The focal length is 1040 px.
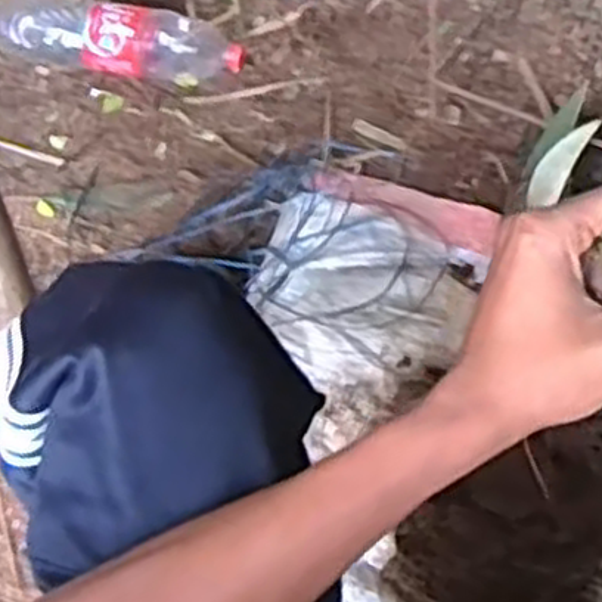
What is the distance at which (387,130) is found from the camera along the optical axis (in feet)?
3.98

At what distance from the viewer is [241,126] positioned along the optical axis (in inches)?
49.98

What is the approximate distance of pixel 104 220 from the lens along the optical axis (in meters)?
1.19

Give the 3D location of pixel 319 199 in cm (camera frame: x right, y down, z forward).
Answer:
(1.9, -10.8, 110.2)

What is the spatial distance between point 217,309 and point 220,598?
135 millimetres

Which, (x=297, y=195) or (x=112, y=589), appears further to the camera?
(x=297, y=195)

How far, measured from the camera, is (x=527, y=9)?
1300 mm

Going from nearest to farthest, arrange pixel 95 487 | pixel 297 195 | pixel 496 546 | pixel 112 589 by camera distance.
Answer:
pixel 112 589, pixel 95 487, pixel 496 546, pixel 297 195

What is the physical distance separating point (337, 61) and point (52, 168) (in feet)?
1.25

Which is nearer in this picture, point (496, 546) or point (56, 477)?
point (56, 477)

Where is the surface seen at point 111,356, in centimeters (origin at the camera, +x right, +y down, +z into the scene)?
(-8.5, 2.5, 46.9)

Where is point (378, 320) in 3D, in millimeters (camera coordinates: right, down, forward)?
(76, 19, 1026)

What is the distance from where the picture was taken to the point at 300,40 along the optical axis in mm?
1344

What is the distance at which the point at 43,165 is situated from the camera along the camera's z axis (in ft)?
4.12

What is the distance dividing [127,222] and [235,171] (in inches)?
5.34

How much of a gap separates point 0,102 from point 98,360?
0.96 metres

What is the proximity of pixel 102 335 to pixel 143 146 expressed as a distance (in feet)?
2.64

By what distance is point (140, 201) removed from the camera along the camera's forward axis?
3.935ft

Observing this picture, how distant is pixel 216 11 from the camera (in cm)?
143.8

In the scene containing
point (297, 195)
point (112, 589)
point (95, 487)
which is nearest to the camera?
point (112, 589)

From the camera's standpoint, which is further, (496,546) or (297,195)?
(297,195)

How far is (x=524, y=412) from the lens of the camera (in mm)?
423
